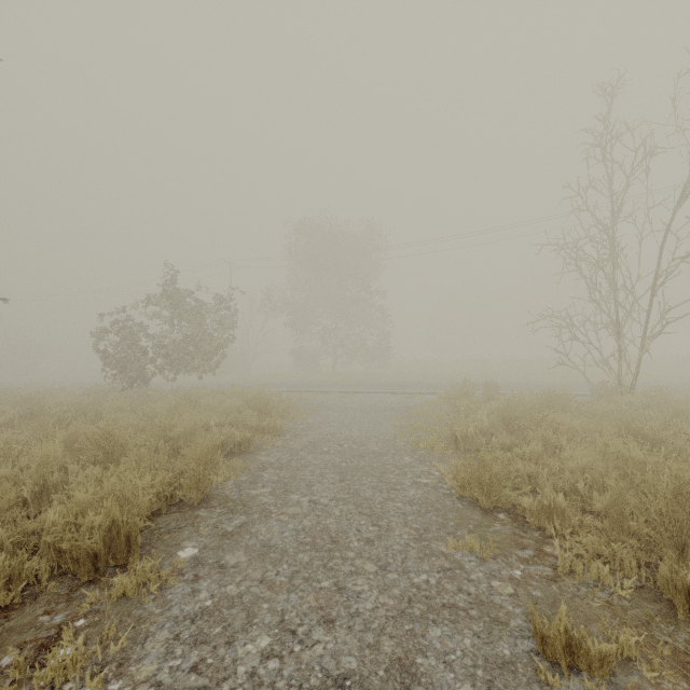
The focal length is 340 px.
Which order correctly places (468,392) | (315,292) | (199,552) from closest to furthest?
(199,552)
(468,392)
(315,292)

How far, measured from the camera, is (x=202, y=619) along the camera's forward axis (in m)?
2.17

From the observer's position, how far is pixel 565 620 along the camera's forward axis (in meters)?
1.80

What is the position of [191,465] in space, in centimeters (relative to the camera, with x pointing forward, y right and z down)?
(380, -169, 133)

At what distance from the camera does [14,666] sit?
1852 mm

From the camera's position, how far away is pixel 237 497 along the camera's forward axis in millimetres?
4152

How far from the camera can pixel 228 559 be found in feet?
9.31

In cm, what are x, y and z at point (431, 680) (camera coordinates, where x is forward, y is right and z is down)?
(172, 43, 167)

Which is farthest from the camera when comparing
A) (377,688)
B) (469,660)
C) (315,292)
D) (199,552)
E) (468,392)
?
(315,292)

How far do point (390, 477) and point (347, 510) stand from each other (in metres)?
1.21

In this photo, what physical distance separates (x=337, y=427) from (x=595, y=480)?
569 cm

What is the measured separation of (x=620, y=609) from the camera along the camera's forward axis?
85.5 inches

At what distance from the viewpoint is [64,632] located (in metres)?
2.03

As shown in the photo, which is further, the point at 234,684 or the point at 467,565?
the point at 467,565

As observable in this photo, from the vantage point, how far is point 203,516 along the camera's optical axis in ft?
11.9

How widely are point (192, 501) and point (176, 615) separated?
1919mm

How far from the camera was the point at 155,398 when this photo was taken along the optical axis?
12906 millimetres

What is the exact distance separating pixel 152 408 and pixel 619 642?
8.92 m

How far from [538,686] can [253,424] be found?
6.85 m

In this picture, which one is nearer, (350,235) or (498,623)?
(498,623)

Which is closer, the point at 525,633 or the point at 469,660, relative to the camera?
the point at 469,660
